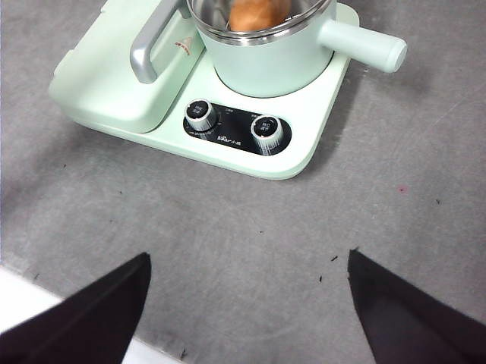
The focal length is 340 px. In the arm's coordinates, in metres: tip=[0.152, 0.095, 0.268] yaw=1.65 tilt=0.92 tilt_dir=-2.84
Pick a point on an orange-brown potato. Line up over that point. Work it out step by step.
Orange-brown potato: pixel (250, 15)
Spot straight below the gripper: (318, 335)
Offset right in the picture ≈ -0.030 m
Offset up in the picture ≈ 0.290 m
Picture right, in the arm's axes = (cos(yaw), sin(yaw)) = (cos(1.65), sin(1.65)) = (-0.079, 0.997)
Picture up, in the arm's axes = (-sin(yaw), cos(yaw)) = (-0.997, -0.079)
Move = offset right × picture right + offset up × picture up = -0.030 × (-0.079, 0.997) + 0.290 × (-0.997, -0.079) = (-0.287, -0.053) m
New position = tip + move = (0.152, 0.095) + (-0.287, -0.053) = (-0.135, 0.042) m
Distance to move = √((-0.287)² + (-0.053)²) = 0.292 m
Lined up before moving (within 0.02 m)? 0.292 ≥ 0.02, so no
